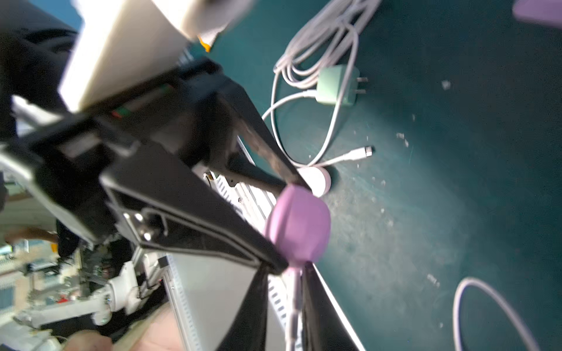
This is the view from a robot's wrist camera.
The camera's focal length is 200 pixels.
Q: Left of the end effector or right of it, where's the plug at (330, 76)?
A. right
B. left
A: A
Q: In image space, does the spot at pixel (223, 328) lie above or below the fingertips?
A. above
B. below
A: B
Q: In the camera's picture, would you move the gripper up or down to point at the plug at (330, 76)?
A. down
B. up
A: B
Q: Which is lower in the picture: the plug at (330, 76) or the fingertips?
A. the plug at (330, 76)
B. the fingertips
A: B
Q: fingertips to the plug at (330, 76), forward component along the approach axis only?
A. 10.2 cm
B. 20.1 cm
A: B
